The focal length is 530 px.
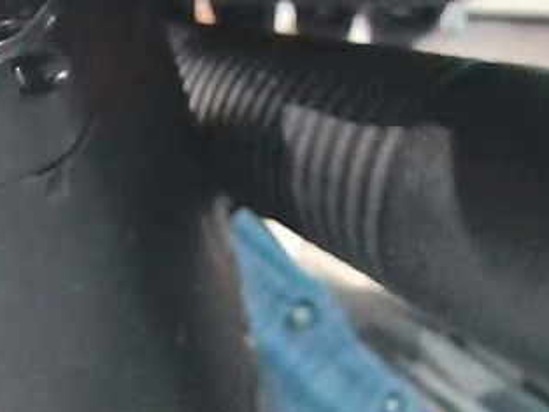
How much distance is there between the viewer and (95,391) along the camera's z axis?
83mm

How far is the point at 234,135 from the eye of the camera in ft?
0.287

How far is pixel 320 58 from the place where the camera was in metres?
0.086

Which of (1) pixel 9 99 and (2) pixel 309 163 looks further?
(2) pixel 309 163

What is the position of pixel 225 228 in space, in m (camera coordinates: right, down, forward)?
(-0.008, 0.004, 0.091)

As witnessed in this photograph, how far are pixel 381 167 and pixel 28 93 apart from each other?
0.046m

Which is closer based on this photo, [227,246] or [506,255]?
[506,255]

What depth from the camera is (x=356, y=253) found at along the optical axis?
8.1 centimetres

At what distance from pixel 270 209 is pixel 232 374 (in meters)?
0.031

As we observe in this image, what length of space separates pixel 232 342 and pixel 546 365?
0.162ft

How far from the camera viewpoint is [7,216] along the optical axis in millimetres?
66

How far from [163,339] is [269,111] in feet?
0.131

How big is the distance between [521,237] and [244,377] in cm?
5.8

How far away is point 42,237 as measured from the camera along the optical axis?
68 mm

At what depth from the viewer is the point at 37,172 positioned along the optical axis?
6.3 centimetres

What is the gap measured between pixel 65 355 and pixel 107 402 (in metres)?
0.012

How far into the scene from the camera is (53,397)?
0.082 metres

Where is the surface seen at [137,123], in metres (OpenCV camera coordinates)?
(-0.019, -0.011, 0.071)

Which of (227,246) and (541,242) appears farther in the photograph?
(227,246)

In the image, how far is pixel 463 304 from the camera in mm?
68

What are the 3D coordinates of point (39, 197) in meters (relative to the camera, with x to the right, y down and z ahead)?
(-0.029, -0.001, 0.065)
